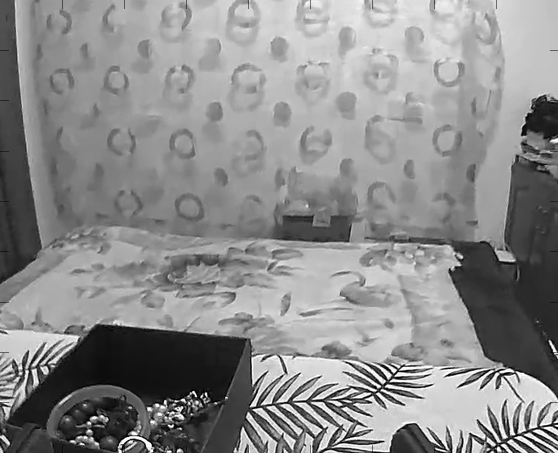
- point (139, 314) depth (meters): 1.0
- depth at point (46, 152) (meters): 2.2
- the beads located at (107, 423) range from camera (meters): 0.3
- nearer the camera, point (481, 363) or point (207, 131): point (481, 363)
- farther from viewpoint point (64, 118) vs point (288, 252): point (64, 118)
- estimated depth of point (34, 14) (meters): 2.0
